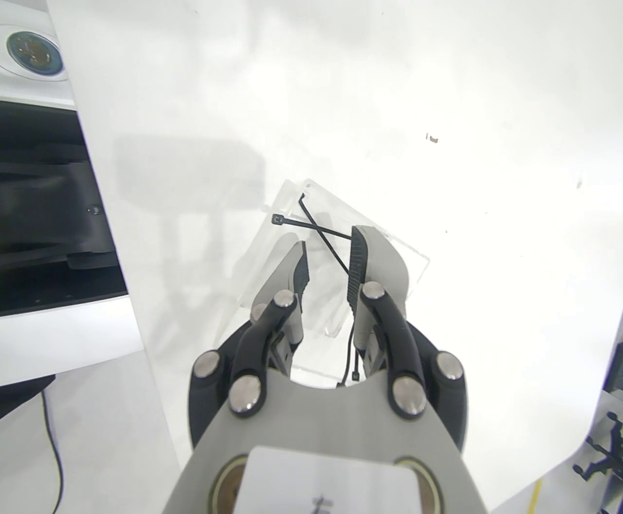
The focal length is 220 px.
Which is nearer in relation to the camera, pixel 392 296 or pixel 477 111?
pixel 392 296

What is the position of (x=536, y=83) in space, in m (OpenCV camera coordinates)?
(0.178, -0.135, 0.187)

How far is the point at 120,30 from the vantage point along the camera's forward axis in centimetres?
10.1

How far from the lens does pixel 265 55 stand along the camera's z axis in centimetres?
12.2

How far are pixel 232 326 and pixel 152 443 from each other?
1.114 m

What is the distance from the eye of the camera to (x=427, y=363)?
0.224 feet

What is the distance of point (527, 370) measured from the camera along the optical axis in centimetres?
27.4

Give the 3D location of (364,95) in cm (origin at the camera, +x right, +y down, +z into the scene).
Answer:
(2.3, -9.6, 14.4)

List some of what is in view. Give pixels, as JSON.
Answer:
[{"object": "black zip tie", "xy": [312, 227]}, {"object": "clear tray", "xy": [320, 199]}]

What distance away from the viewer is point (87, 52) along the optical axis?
0.099 m

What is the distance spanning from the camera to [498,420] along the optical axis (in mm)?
277

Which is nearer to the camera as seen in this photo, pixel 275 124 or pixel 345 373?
pixel 275 124

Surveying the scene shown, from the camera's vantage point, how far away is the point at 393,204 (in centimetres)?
16.7

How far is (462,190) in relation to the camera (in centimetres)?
18.5

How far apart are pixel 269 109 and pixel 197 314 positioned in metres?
0.134

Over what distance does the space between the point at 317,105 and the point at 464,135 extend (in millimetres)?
123

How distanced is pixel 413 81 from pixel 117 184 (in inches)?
7.58

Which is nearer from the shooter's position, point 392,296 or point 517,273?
point 392,296
